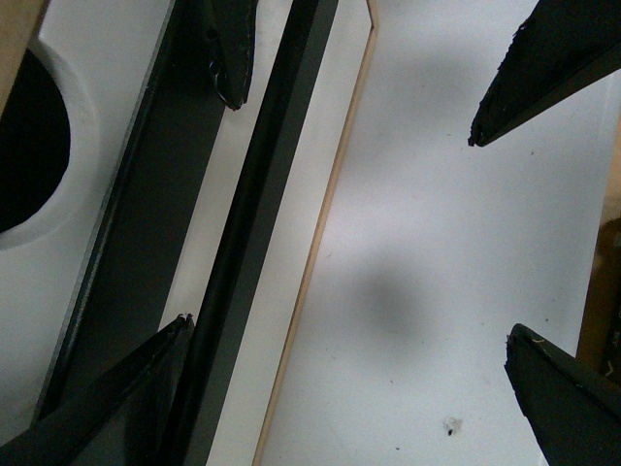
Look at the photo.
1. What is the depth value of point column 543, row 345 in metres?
0.089 m
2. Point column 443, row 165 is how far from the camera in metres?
0.244 m
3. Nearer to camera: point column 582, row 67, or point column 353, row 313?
Point column 582, row 67
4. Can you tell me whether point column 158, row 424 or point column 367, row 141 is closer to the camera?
Point column 158, row 424
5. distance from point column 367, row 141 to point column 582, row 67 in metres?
0.180 m
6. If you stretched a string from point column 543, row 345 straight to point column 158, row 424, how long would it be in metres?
0.089 m
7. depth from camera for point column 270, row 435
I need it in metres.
0.246 m
